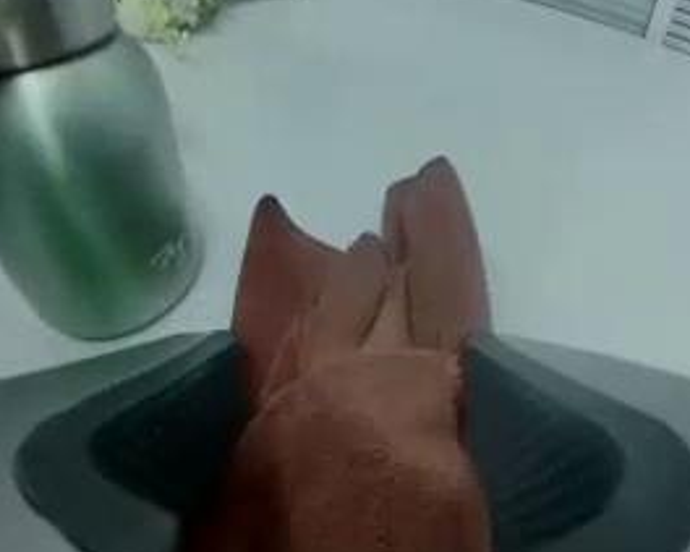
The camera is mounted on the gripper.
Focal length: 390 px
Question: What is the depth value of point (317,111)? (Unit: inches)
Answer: 10.5 inches

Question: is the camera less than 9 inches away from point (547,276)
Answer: yes

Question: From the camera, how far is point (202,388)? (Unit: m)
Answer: 0.086 meters

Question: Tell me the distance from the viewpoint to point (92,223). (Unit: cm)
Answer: 11.3 centimeters

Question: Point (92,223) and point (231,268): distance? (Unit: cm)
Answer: 7.0 centimeters

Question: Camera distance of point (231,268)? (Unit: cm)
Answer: 17.6 centimeters

